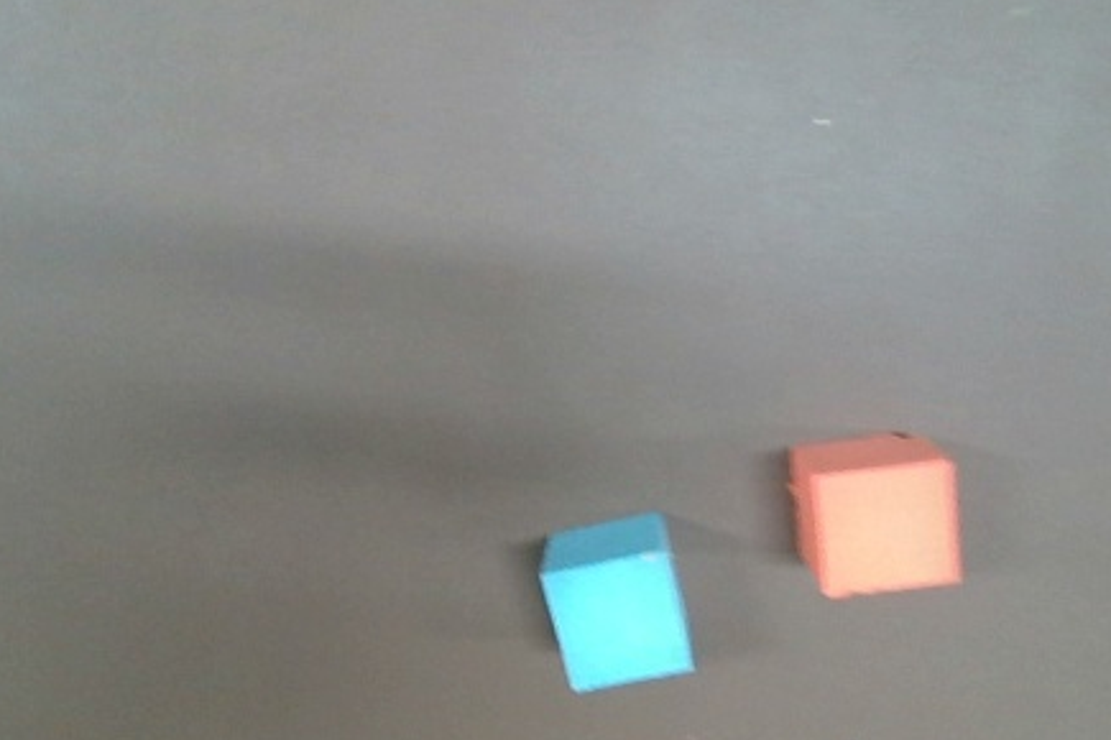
If the loose blue block at x=614, y=603 tows the orange block at x=874, y=519 behind it, which way is the pair heading in the image, right or left?
left
If I tell a helper to swap the loose blue block at x=614, y=603 with the orange block at x=874, y=519, in which direction would they carry the orange block at x=874, y=519 across the image, left or right?
left
